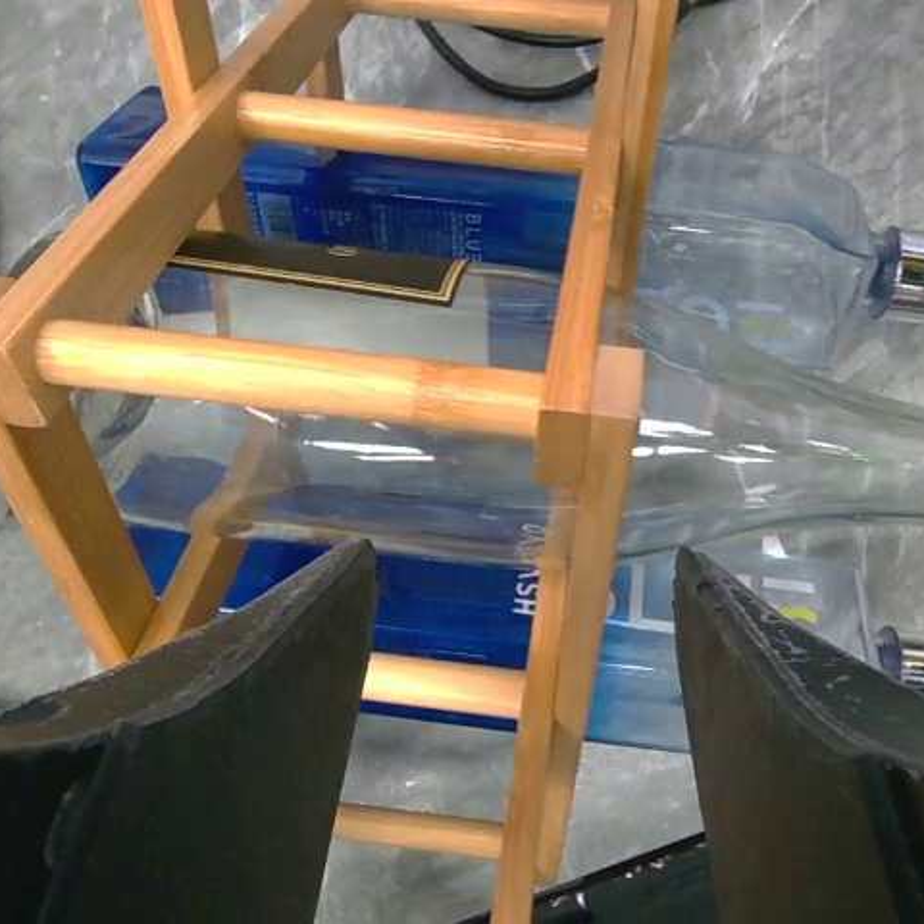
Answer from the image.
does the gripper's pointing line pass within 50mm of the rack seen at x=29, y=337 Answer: nope
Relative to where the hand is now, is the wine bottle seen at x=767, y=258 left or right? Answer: Right!
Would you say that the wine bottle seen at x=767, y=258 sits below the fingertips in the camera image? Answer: Nope.
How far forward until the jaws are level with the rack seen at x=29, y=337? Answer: About 3.0cm along the axis.
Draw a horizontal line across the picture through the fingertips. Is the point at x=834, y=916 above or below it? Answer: In the picture, the point at x=834, y=916 is below the fingertips.
